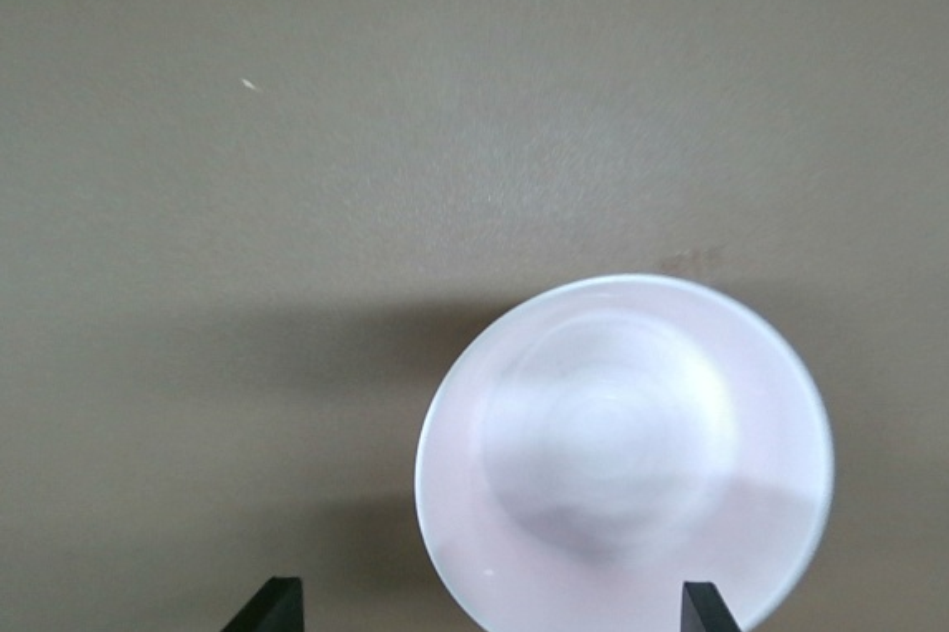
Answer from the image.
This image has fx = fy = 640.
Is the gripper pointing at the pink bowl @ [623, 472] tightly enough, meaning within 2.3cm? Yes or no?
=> No
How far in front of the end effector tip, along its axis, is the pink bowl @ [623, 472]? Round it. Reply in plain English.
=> 5cm ahead.
